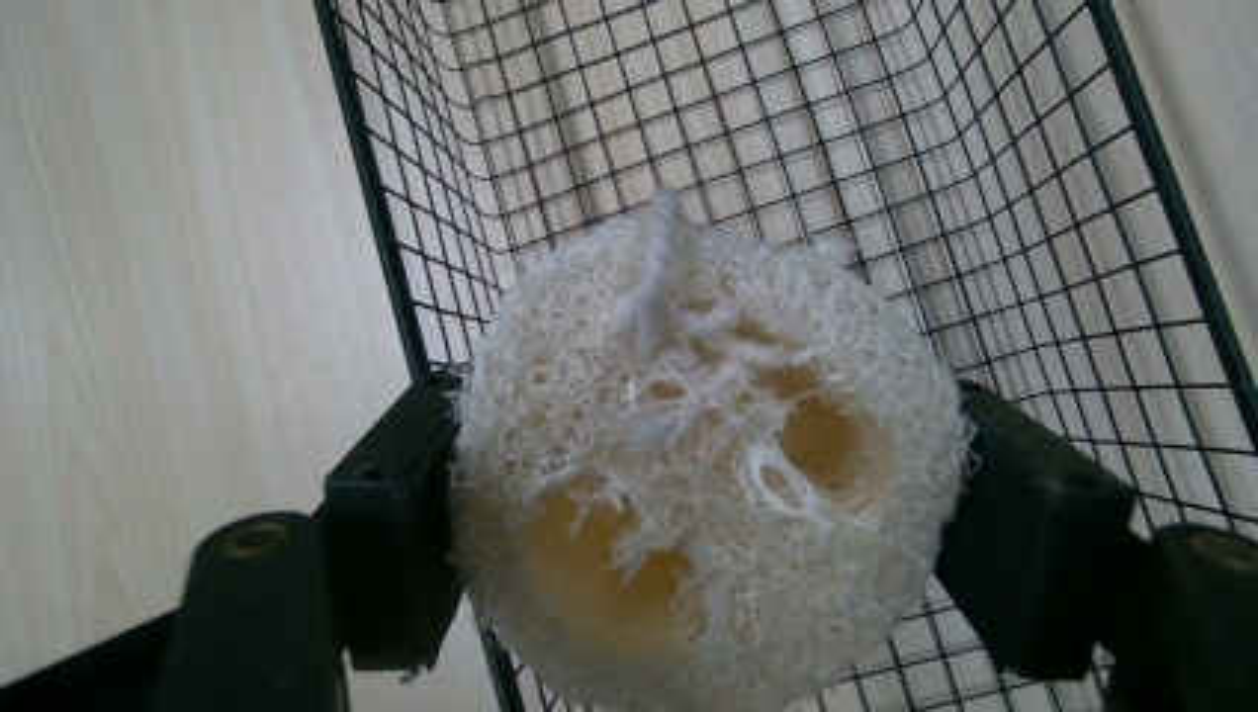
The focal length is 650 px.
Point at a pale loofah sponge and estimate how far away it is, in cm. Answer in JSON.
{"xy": [713, 437], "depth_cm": 6.2}
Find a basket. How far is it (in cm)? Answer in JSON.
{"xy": [918, 134], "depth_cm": 19.4}
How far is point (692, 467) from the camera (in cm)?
6.2
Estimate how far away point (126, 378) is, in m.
0.230
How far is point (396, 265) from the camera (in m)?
0.132
